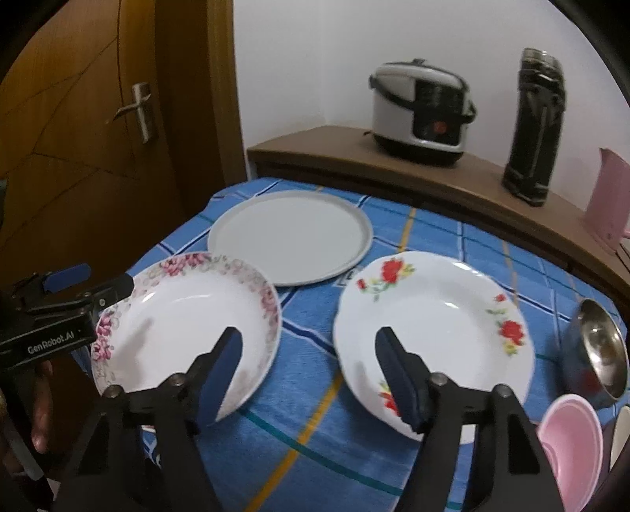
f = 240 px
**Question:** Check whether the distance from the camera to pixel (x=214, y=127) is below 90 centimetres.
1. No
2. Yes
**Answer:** 2.

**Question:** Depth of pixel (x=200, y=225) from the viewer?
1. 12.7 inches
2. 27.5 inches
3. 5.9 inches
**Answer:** 1.

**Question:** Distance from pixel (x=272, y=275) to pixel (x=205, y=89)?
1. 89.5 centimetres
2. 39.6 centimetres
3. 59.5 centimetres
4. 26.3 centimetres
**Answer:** 2.

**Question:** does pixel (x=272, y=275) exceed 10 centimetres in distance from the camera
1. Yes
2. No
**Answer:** 1.

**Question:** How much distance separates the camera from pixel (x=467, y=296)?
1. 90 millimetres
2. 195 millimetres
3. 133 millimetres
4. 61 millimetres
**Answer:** 2.

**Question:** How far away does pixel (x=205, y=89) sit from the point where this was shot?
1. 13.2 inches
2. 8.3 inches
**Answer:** 1.

